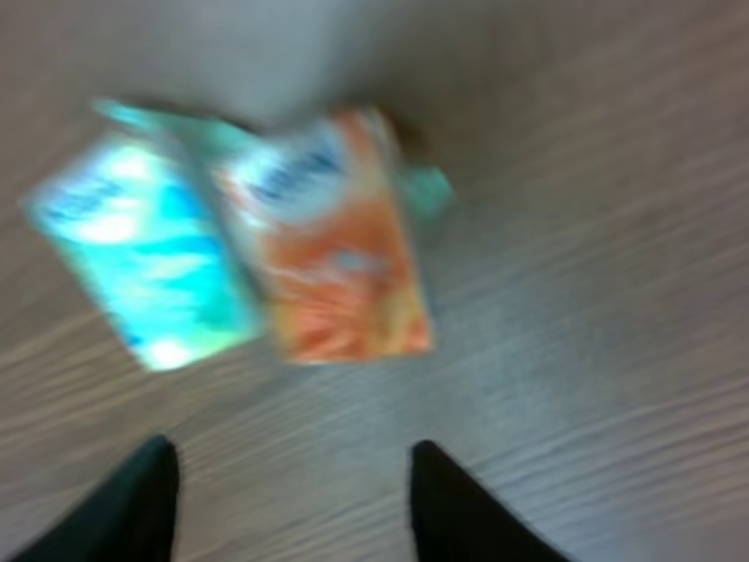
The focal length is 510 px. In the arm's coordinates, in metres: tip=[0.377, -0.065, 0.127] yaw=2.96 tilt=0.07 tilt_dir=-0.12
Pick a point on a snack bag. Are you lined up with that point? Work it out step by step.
Snack bag: pixel (308, 181)
Spot straight below the gripper: (322, 298)
Error right in the picture ≈ -0.005 m
Error up in the picture ≈ 0.036 m
Picture right, in the arm's axes = (cos(yaw), sin(yaw)) = (cos(2.96), sin(2.96)) = (-0.984, 0.181)
Picture up, in the arm's axes = (-sin(yaw), cos(yaw)) = (-0.181, -0.984)
Move = error right × picture right + error up × picture up = -0.005 × (-0.984, 0.181) + 0.036 × (-0.181, -0.984) = (-0.002, -0.036) m
Goal = tip + move = (0.377, -0.065) + (-0.002, -0.036) = (0.375, -0.101) m
Distance to move = √((-0.002)² + (-0.036)²) = 0.036 m
Lined up (within 0.02 m)? 0.036 ≥ 0.02, so no
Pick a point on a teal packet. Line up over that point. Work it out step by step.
Teal packet: pixel (117, 211)
Spot straight below the gripper: (322, 298)
Error right in the picture ≈ -0.064 m
Error up in the picture ≈ 0.024 m
Picture right, in the arm's axes = (cos(yaw), sin(yaw)) = (cos(2.96), sin(2.96)) = (-0.984, 0.181)
Picture up, in the arm's axes = (-sin(yaw), cos(yaw)) = (-0.181, -0.984)
Move = error right × picture right + error up × picture up = -0.064 × (-0.984, 0.181) + 0.024 × (-0.181, -0.984) = (0.059, -0.035) m
Goal = tip + move = (0.377, -0.065) + (0.059, -0.035) = (0.436, -0.100) m
Distance to move = √(0.059² + (-0.035)²) = 0.069 m
Lined up to begin with (within 0.02 m)? 0.069 ≥ 0.02, so no
